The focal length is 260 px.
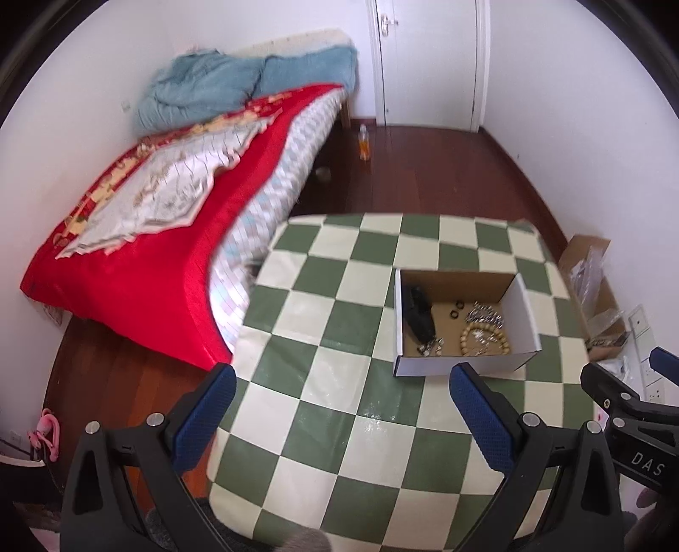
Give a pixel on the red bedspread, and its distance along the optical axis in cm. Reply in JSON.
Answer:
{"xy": [140, 272], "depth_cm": 43.1}

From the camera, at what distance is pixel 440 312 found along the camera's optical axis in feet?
1.204

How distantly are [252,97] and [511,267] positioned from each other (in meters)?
1.973

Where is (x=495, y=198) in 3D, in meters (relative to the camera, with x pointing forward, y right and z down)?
(1.238, 0.882, -0.511)

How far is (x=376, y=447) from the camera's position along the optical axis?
270 mm

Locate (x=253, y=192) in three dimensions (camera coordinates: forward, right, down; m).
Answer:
(0.578, -0.213, -0.233)

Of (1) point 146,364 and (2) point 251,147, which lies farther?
(1) point 146,364

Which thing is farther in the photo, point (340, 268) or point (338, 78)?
point (338, 78)

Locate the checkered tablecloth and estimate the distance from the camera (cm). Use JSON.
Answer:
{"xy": [382, 408], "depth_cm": 29.9}

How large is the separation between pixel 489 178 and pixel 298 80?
1.477m

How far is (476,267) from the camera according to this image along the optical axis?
0.411 meters

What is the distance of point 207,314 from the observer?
42.9cm

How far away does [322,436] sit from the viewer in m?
0.284

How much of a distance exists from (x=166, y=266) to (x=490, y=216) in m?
1.358

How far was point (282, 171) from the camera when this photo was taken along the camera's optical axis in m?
0.669

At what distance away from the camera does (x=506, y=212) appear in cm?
115.6

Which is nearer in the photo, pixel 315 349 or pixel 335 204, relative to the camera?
pixel 315 349

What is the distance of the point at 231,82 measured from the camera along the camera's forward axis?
1.245 metres

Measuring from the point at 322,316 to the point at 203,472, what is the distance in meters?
0.746
